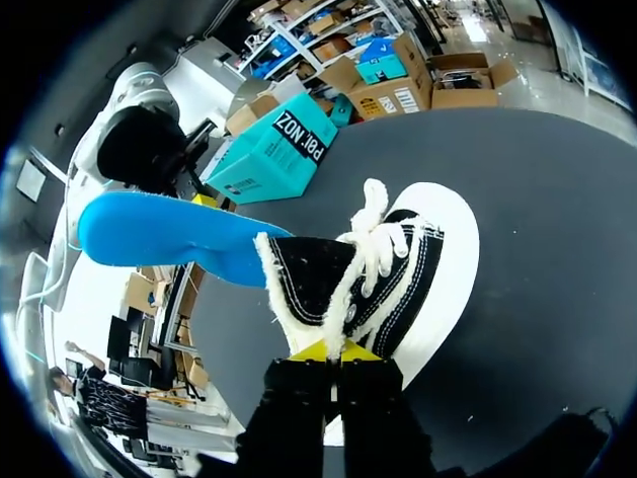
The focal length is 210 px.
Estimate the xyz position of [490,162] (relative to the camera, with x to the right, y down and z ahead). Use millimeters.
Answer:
(233, -112, 208)

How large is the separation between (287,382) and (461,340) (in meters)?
0.18

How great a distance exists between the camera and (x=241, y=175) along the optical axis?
454 millimetres

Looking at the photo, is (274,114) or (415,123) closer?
(415,123)

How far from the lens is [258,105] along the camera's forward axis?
1.41 meters

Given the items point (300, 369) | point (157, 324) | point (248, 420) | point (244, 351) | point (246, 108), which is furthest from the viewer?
point (246, 108)

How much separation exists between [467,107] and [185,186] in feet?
1.54

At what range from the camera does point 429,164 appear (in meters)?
0.28

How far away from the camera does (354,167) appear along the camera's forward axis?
386 mm

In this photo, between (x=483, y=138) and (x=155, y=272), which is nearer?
(x=483, y=138)

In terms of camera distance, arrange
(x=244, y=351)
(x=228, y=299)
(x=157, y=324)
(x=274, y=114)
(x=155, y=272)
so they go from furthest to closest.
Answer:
(x=155, y=272)
(x=157, y=324)
(x=274, y=114)
(x=228, y=299)
(x=244, y=351)

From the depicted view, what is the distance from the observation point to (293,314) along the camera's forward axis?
0.353 ft

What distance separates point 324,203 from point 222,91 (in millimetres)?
3804

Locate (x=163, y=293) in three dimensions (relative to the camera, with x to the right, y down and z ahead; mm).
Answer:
(-1011, 324, 1078)

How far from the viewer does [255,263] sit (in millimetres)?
185

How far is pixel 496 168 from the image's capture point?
7.82 inches

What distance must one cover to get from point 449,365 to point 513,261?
124mm

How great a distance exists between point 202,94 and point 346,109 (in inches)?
107.76

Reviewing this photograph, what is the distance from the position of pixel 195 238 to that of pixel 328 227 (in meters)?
0.24

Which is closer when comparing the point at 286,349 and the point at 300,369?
the point at 300,369

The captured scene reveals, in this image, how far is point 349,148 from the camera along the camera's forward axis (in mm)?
433

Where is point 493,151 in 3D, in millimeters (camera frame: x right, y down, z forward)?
(248, -134, 210)

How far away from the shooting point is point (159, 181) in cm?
16.2
